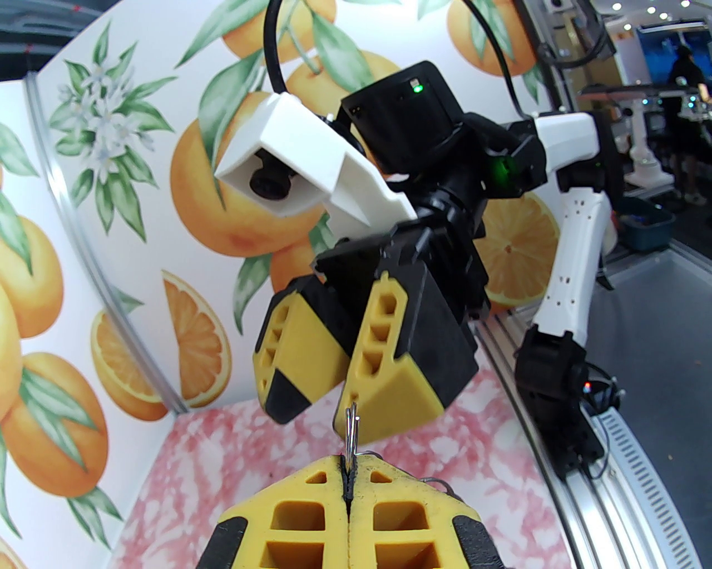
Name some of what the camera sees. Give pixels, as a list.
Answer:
- thin silvery ring [351,428]

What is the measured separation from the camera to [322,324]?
19.8 centimetres

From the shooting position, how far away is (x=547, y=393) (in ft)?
1.27

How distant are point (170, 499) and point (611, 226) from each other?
3.501 feet

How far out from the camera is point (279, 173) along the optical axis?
14.4 centimetres

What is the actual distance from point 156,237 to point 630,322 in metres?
0.91

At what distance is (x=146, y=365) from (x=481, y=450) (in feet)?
2.38

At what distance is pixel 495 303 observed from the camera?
0.71 metres

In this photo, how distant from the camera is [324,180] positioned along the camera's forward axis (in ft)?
0.48

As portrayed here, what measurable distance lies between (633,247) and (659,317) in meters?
0.26

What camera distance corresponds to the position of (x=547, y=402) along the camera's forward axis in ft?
1.33

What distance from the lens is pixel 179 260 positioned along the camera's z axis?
0.69 meters

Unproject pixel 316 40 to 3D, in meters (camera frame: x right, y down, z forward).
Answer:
(-0.053, -0.415, 0.530)

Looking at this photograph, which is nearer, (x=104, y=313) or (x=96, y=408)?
(x=96, y=408)

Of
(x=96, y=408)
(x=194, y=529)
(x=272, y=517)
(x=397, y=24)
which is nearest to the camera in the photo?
(x=272, y=517)

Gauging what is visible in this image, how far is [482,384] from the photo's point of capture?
0.56 meters

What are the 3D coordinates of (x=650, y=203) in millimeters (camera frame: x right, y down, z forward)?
(797, -218, 711)

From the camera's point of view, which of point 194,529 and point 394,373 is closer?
point 394,373
